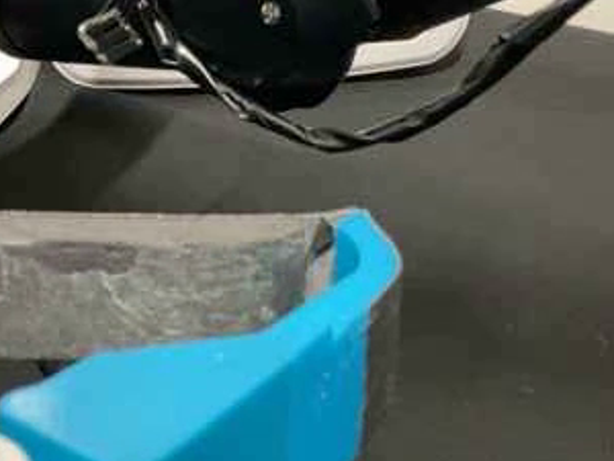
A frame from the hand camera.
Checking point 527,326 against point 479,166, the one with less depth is point 527,326.
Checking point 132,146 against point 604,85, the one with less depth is point 132,146.
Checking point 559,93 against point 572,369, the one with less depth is point 572,369.
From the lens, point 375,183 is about 49 centimeters away.
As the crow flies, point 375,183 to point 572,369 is 15 centimeters.
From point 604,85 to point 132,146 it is 30 centimeters.
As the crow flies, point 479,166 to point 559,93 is 11 centimeters.
